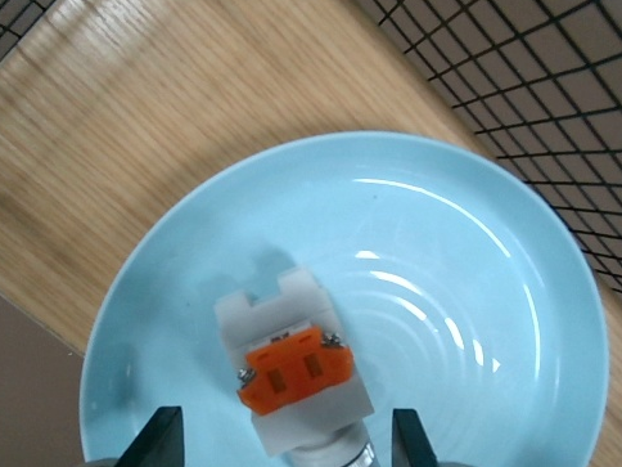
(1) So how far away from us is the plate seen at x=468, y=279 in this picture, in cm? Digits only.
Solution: 18.5
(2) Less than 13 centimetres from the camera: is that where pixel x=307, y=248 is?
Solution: no
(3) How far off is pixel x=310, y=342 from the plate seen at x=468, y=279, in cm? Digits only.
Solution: 7.0
